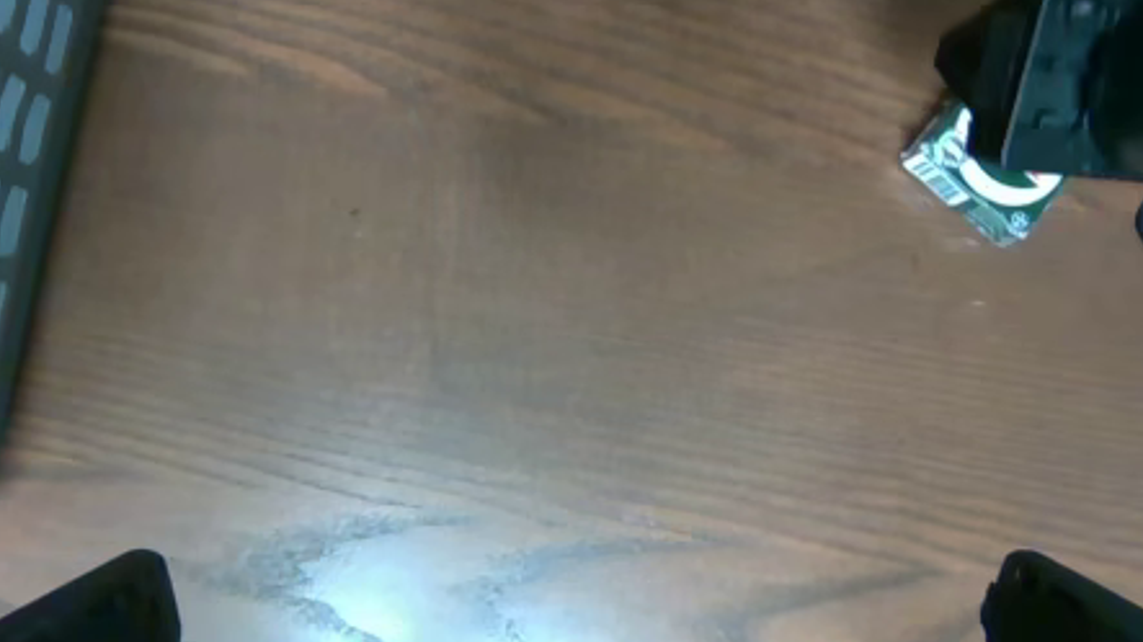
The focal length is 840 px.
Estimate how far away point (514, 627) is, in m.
0.369
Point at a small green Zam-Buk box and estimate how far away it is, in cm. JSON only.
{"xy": [984, 202], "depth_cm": 38.5}
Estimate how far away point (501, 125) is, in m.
0.383
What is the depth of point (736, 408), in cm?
38.5
